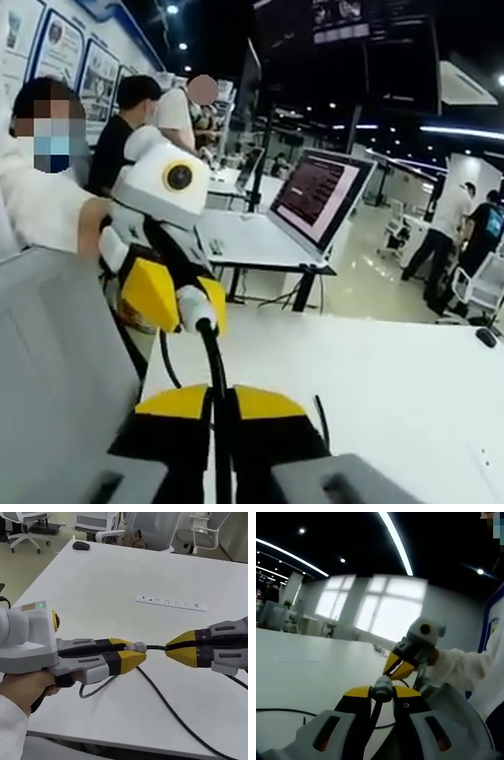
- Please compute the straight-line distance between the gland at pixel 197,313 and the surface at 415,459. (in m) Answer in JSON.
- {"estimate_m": 0.46}
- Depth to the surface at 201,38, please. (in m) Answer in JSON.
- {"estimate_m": 3.37}
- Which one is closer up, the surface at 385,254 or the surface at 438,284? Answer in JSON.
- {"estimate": "surface at 438,284"}
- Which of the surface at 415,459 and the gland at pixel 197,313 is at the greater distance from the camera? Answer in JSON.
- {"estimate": "surface at 415,459"}
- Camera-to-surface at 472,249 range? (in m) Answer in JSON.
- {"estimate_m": 2.32}
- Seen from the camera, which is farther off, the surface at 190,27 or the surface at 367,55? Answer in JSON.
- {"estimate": "surface at 190,27"}
